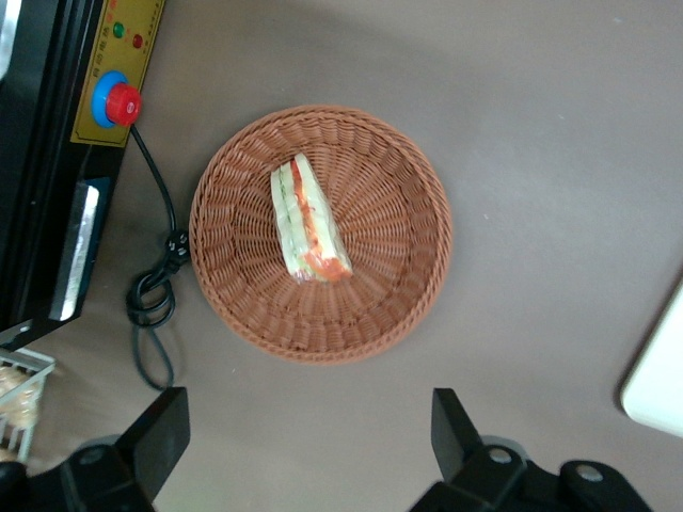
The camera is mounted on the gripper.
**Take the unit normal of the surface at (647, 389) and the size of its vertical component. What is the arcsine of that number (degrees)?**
Roughly 88°.

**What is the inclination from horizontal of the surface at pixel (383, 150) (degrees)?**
Roughly 61°.

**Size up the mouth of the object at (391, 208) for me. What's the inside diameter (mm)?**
Roughly 272 millimetres.

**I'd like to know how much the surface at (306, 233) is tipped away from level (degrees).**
Roughly 48°.

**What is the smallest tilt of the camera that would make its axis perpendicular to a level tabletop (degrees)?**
Roughly 12°.

